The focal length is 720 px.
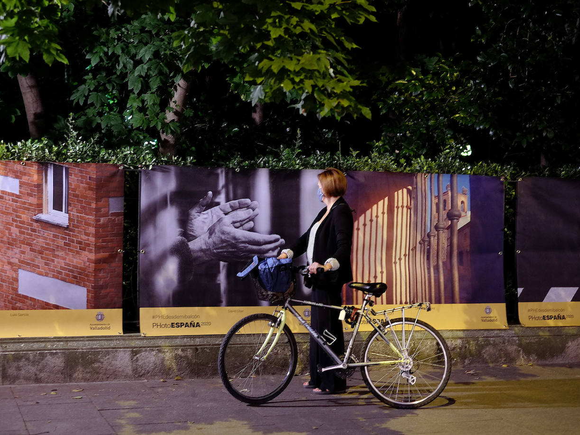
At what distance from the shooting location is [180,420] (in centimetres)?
577

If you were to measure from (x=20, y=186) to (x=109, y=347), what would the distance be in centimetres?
179

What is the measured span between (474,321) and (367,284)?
249cm

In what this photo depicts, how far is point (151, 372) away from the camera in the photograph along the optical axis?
7.21 meters

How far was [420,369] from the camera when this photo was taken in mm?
6501

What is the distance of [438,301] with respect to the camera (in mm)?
8109

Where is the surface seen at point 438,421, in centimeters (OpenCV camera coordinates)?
(122, 168, 592)

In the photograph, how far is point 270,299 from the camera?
21.2 ft

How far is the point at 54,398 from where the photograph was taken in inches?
250

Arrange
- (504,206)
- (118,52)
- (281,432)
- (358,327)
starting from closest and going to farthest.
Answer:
(281,432) < (358,327) < (504,206) < (118,52)

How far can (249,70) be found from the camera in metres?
6.12

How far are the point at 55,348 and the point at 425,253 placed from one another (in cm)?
406

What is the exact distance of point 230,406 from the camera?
6.30 meters

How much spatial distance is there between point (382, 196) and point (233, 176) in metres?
1.69

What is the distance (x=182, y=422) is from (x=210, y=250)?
2108 millimetres

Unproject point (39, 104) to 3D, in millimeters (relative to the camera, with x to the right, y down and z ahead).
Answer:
(-3748, -1689, 10684)

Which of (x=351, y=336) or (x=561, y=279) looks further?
(x=561, y=279)

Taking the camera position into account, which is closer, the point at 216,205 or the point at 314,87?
the point at 314,87

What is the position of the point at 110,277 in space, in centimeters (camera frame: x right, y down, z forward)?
(-178, 60, 711)

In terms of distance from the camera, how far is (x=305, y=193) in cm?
771

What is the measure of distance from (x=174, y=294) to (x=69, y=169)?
1.62m

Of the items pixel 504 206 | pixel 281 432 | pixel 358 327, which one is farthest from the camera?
pixel 504 206

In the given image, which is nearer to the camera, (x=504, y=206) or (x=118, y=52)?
(x=504, y=206)
